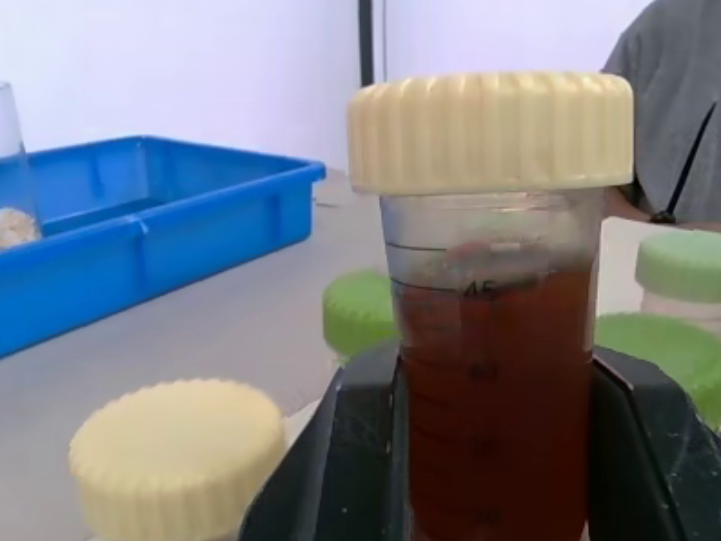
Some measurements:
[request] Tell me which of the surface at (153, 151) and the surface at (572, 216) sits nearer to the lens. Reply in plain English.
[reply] The surface at (572, 216), by the look of it.
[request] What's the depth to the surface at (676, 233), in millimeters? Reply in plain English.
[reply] About 204 millimeters.
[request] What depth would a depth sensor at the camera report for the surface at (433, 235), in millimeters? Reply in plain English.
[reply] The camera is 75 millimeters from the surface at (433, 235).
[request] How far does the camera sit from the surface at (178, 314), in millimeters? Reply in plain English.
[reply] It's 442 millimeters away.
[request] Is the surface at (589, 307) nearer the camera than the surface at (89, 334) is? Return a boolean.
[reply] true
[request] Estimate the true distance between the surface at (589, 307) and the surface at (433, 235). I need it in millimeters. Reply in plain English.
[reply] That's roughly 20 millimeters.
